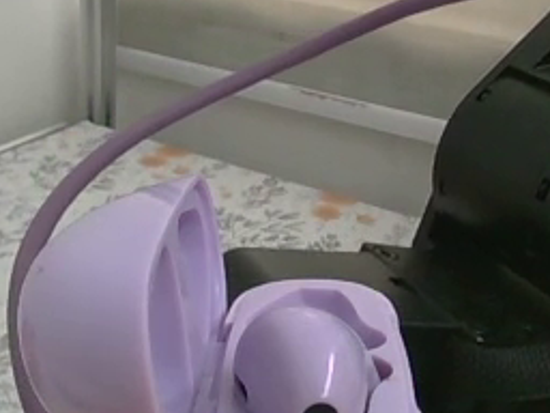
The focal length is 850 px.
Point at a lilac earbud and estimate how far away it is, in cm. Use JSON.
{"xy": [308, 379], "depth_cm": 7.3}
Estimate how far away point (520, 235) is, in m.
0.211
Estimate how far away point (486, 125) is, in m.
0.226
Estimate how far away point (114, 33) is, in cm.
100.6
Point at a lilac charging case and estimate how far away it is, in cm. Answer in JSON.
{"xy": [140, 358], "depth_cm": 7.1}
